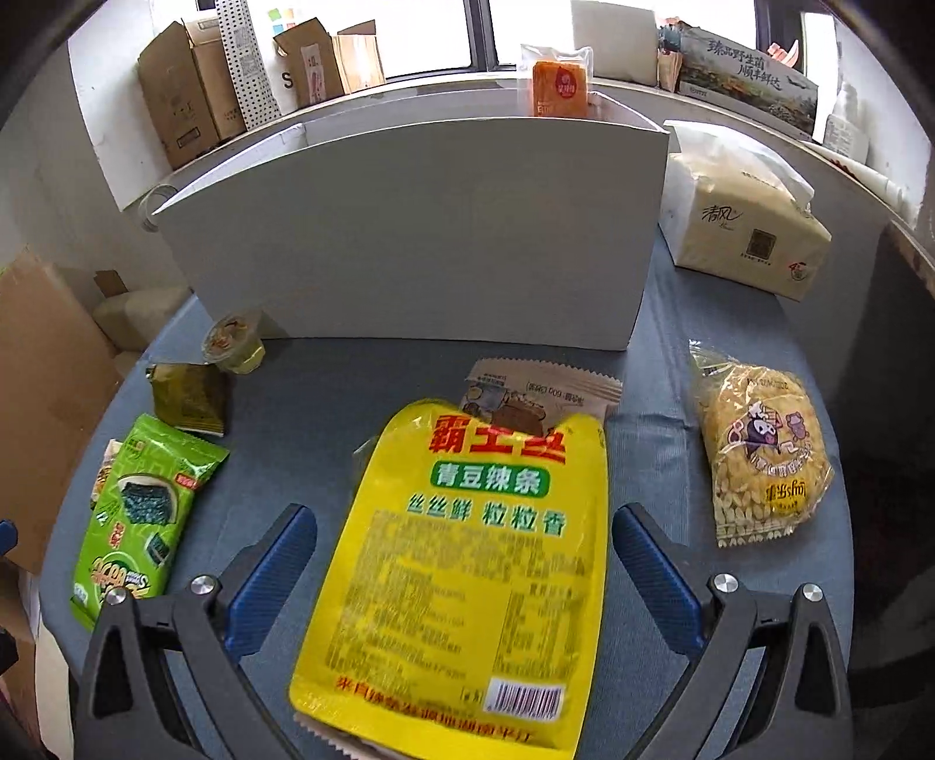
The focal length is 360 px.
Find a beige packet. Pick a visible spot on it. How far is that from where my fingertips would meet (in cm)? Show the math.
Where the fingertips would meet: pixel (463, 503), depth ≈ 12.9 cm
Beige packet: pixel (544, 389), depth ≈ 15.3 cm
Forward = object depth − fingertip depth = 15.3 − 12.9 = 2.4 cm
Right of the fingertips ≈ 3.5 cm
Down from the fingertips ≈ -4.3 cm
Straight-line distance = √(forward² + right² + down²) = √(2.4² + 3.5² + (-4.3)²) = 6.0 cm
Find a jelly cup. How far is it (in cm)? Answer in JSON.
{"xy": [234, 342], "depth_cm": 18.8}
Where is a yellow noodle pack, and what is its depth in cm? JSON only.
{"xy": [760, 456], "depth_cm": 11.5}
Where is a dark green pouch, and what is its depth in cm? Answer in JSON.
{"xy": [190, 398], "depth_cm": 17.2}
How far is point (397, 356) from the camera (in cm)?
20.0
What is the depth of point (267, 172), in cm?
12.4
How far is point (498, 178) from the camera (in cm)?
12.1
